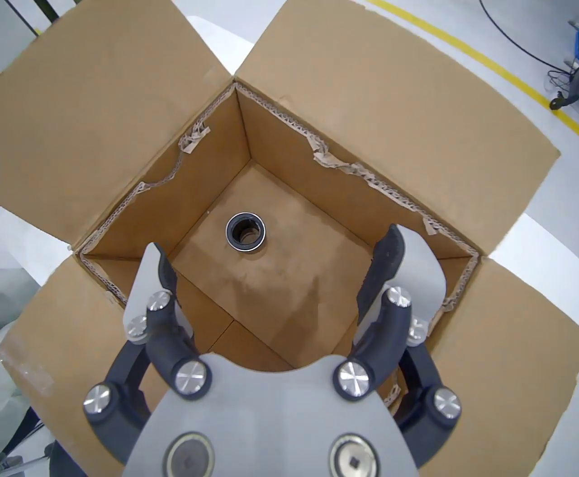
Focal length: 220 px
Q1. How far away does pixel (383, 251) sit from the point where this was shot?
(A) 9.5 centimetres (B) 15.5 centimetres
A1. A

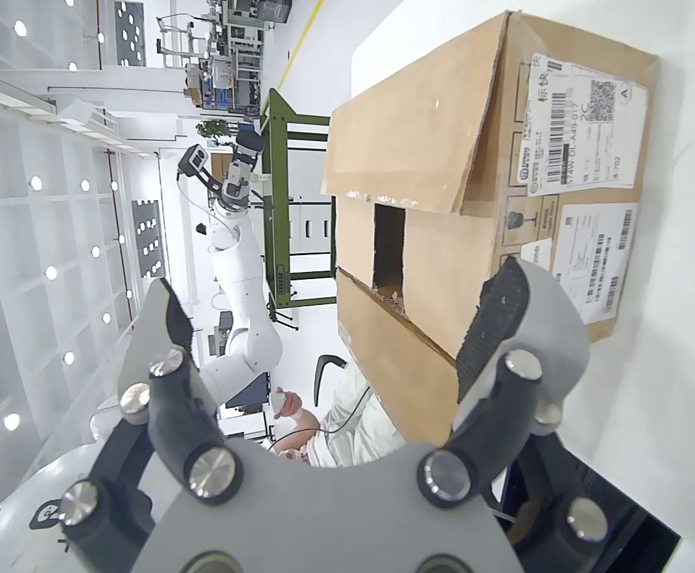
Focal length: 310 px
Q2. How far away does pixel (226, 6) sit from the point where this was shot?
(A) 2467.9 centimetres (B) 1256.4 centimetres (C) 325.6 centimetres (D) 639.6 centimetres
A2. C

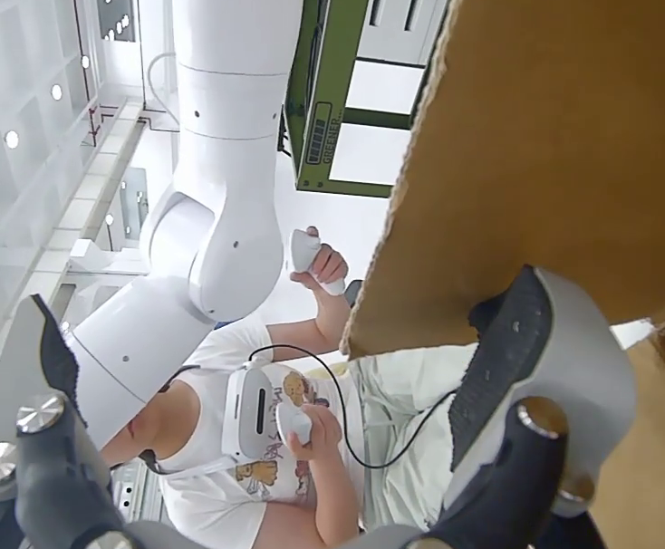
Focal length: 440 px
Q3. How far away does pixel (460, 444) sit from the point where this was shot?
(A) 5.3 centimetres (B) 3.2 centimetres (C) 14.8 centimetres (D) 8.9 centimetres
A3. D

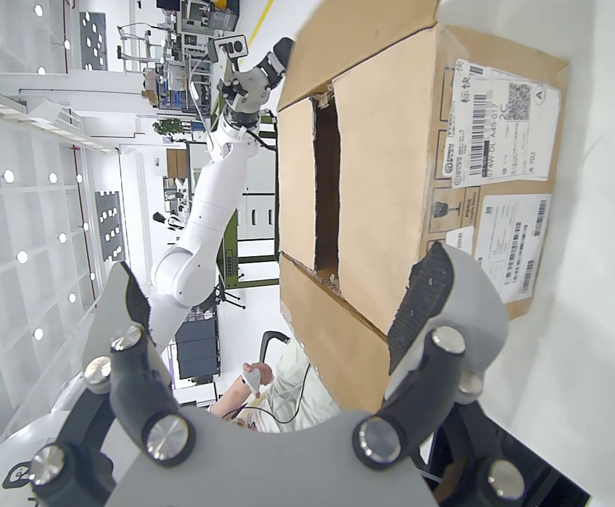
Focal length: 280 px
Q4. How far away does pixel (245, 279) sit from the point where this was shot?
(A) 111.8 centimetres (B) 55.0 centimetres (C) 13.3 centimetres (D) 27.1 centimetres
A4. A

